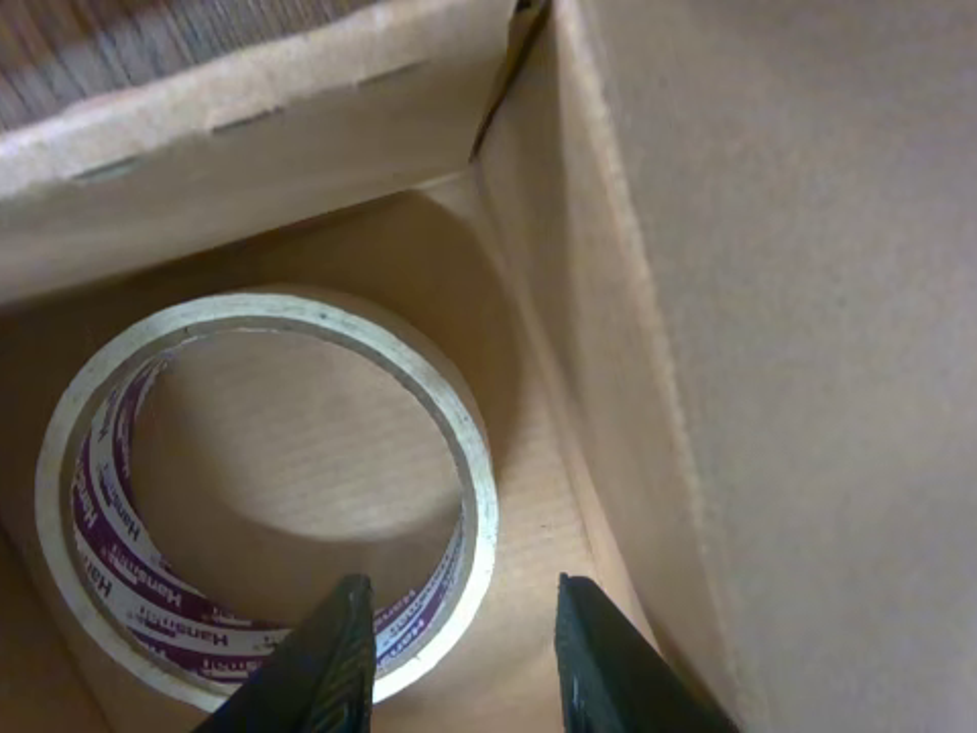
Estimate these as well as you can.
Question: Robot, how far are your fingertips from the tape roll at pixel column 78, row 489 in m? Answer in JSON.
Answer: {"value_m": 0.088}

